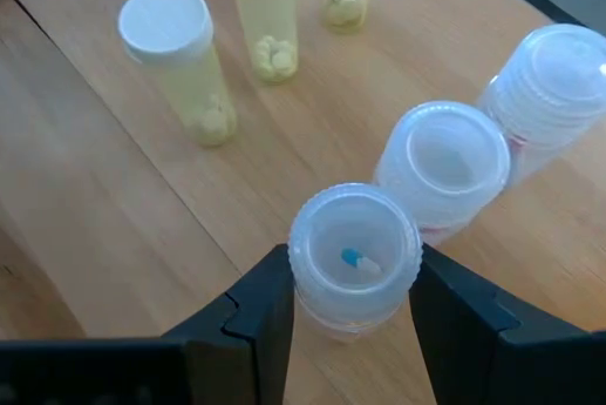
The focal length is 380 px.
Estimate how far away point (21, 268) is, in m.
0.287
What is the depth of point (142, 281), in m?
0.286
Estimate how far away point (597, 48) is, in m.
0.111
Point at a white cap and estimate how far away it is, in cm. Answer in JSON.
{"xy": [164, 25], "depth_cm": 11.1}
